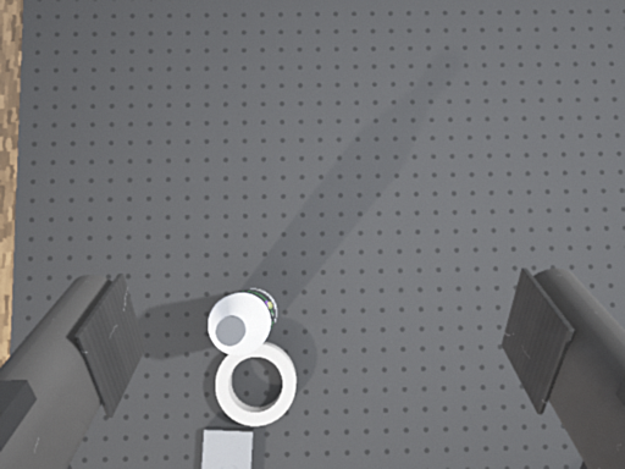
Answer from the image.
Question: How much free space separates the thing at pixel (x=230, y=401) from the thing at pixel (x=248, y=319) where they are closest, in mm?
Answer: 6

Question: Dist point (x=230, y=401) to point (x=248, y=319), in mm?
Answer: 189

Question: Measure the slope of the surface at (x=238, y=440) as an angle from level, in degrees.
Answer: 0

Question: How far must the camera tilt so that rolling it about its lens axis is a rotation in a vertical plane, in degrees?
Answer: 85

